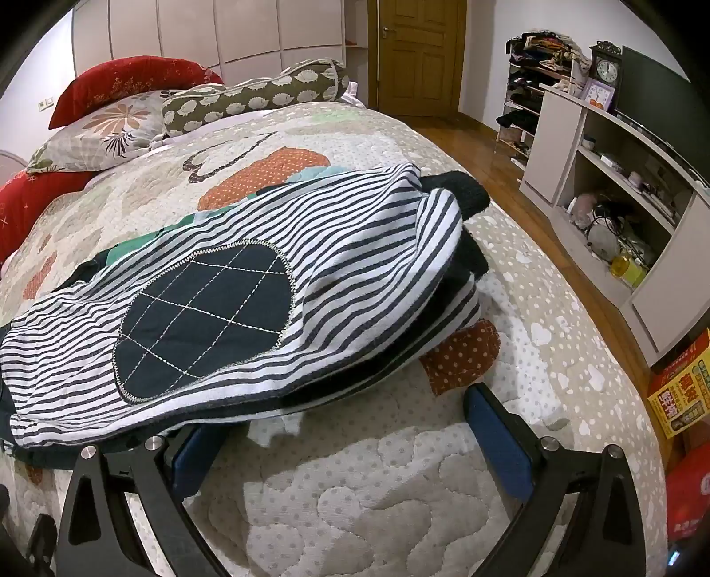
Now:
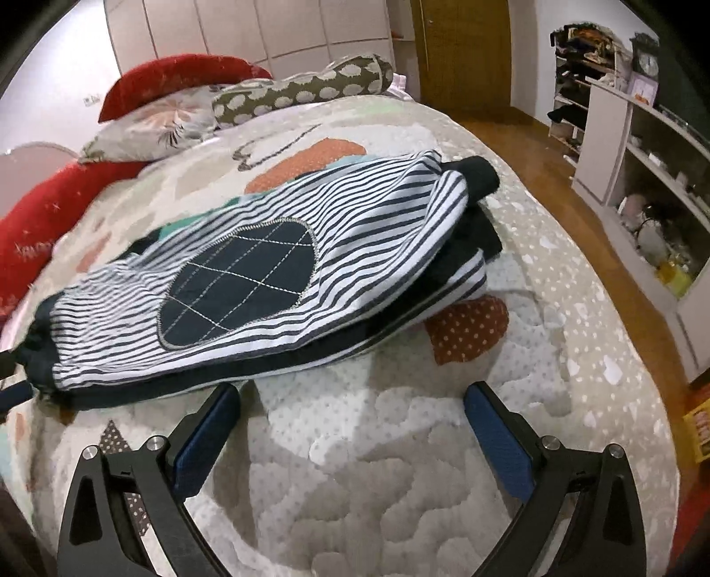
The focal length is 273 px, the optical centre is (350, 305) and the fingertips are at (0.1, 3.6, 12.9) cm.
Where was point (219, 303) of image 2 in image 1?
[185, 344]
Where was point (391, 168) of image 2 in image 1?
[368, 184]
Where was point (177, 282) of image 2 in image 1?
[130, 316]
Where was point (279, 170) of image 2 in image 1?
[234, 182]
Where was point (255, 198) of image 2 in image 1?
[213, 215]
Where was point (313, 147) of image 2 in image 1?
[270, 156]
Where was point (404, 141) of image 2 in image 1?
[368, 151]
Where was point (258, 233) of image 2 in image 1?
[218, 257]
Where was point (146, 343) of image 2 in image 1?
[104, 393]
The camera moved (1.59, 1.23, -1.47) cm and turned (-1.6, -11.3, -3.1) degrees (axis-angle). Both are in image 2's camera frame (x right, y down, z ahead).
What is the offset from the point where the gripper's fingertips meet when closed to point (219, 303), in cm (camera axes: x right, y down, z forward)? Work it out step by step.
In image 1: (185, 344)
Lens distortion: too large to triangulate
Depth by eye ≈ 13.6 cm
Right of the camera ≈ -7.1 cm
Down from the camera ≈ -0.1 cm
Offset = (right, down, depth) − fingertips = (-7.1, -0.1, 13.6) − (0.1, 3.6, 12.9) = (-7.2, -3.7, 0.7) cm
Between the fingers? no
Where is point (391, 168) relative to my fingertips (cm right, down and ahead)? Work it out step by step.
In image 1: (368, 184)
Lens distortion: large, but it mostly cancels out here
With the camera's turn undone = (368, 184) rotated by (1.6, 11.3, 3.1) degrees = (431, 173)
Disparity in x = 431 − 391 = 40 px
Pixels from centre = 431 − 350 = 81 px
Depth = (focal length × move right − pixels from centre × move ahead) / disparity = (273 × 1.59 − 81 × (-1.47)) / 40 = (434.07 − (-119.07)) / 40 = 553.14 / 40 = 13.8 cm
Right of the camera ≈ 2.3 cm
Down from the camera ≈ -7.7 cm
Offset = (right, down, depth) − fingertips = (2.3, -7.7, 13.8) − (0.1, 3.6, 12.9) = (2.2, -11.3, 0.9) cm
Between the fingers? no
